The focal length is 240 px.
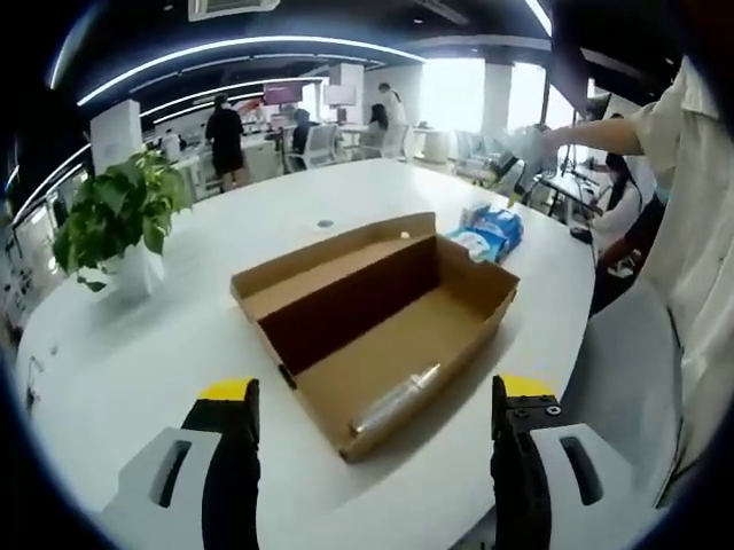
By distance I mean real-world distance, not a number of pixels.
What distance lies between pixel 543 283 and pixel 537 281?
0.014 metres

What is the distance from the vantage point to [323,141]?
95.00 inches

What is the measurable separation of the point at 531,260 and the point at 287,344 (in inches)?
20.79

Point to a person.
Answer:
[688,229]

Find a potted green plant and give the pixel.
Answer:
(115,218)

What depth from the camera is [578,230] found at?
0.604m

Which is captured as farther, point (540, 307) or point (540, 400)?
point (540, 307)

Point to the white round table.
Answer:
(138, 354)

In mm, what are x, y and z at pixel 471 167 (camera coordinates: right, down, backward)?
(1189, -1305, -2647)

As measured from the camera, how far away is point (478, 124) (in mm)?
3961

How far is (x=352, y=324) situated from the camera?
1.057 ft

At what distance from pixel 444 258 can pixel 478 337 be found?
0.169 m

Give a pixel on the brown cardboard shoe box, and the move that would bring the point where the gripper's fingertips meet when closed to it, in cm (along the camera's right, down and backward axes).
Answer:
(379, 314), offset (0.7, 1.0, -22.2)

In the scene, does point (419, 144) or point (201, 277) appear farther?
point (419, 144)

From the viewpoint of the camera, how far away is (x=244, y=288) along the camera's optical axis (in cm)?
34.2

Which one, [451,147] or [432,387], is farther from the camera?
[451,147]

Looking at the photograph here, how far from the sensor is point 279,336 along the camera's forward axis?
24.3 cm

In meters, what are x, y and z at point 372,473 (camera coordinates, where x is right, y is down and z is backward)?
(-0.004, 0.198, -0.178)

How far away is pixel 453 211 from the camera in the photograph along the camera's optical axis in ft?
2.227

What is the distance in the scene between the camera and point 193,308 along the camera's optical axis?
13.33 inches

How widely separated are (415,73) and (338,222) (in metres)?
5.905
